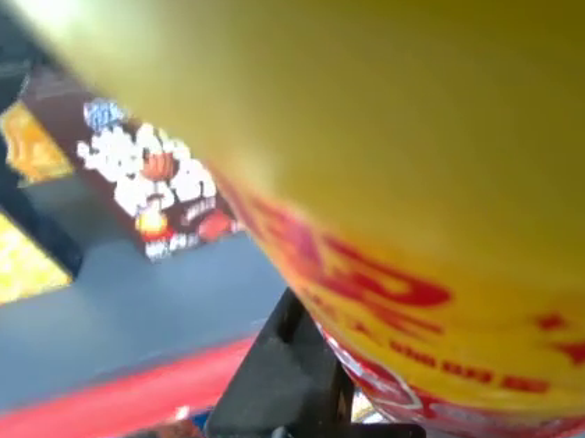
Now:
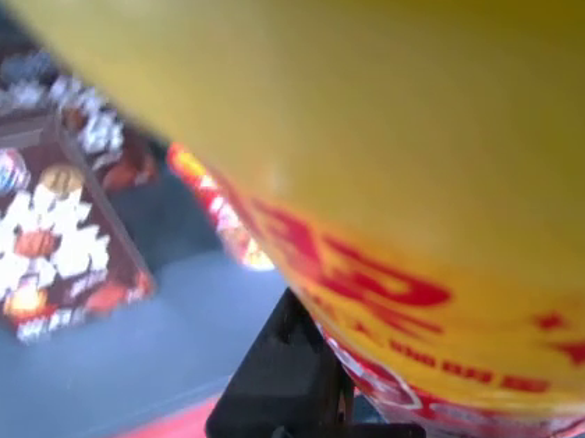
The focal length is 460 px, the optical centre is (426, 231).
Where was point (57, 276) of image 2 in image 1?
[176, 199]
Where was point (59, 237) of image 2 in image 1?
[177, 162]
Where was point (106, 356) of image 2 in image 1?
[213, 277]
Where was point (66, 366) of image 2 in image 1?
[181, 283]
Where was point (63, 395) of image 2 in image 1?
[178, 306]
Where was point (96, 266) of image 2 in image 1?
[207, 193]
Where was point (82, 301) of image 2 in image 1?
[195, 226]
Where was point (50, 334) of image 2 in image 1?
[171, 253]
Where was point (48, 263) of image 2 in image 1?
[167, 187]
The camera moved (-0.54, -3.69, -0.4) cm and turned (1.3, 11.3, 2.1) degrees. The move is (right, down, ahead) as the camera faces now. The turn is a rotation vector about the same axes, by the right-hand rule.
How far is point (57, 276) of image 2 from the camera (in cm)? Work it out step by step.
In image 1: (176, 199)
Lens distortion: small
Without the rotation = (176, 199) rotated by (-1.3, -11.3, -2.1) degrees = (42, 218)
Disparity in y = 218 - 276 = -58 px
Pixels from centre = 218 - 231 = -13 px
Depth = (focal length × move down - pixels from centre × move ahead) / disparity = (460 × (-3.69) - (-13) × (-0.4)) / (-58) = (-1697.4 - 5.2) / (-58) = -1702.6 / (-58) = 29.4 cm
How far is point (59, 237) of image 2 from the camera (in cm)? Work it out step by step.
In image 1: (177, 162)
Lens distortion: small
Without the rotation = (177, 162) rotated by (-1.3, -11.3, -2.1) degrees = (42, 176)
Disparity in y = 176 - 237 = -61 px
Pixels from centre = 176 - 231 = -55 px
Depth = (focal length × move down - pixels from centre × move ahead) / disparity = (460 × (-3.69) - (-55) × (-0.4)) / (-61) = (-1697.4 - 22) / (-61) = -1719.4 / (-61) = 28.2 cm
